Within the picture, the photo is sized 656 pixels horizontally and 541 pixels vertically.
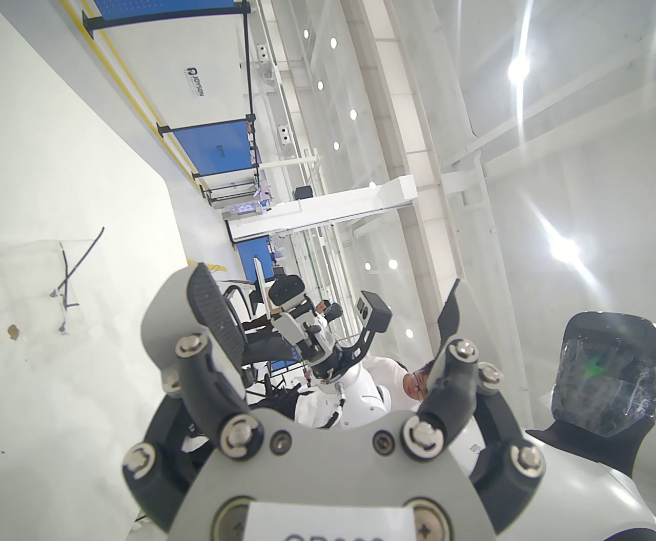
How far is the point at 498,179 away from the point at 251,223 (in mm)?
4071

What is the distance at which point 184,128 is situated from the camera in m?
2.896

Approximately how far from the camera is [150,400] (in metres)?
0.359

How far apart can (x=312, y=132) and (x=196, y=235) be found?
3.645 m

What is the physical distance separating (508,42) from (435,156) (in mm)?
1715

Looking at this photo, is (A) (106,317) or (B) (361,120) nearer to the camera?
(A) (106,317)

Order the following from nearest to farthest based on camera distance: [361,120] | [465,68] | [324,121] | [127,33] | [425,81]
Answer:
[127,33], [465,68], [425,81], [361,120], [324,121]

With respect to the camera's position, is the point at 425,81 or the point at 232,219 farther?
the point at 232,219

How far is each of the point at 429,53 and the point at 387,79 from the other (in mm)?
732

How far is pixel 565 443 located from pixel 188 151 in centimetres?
427.0

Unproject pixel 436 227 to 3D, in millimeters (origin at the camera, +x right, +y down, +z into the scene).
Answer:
(1800, -749, 4210)

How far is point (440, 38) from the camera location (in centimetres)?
344.9

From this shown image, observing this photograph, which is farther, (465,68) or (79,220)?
(465,68)

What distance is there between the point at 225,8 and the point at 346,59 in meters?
3.465

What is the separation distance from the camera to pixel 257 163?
4.093 metres

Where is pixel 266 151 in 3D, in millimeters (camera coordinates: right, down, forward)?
(-1415, -2592, 5235)

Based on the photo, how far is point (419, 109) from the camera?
13.425 ft

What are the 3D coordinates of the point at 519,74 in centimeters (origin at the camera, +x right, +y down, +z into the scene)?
(223.9, -236.3, 268.9)

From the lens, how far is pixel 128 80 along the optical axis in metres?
2.075

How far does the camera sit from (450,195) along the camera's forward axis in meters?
4.219

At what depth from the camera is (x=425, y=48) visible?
371.9 centimetres

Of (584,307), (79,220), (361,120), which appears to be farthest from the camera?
(361,120)

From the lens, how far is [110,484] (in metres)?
0.234
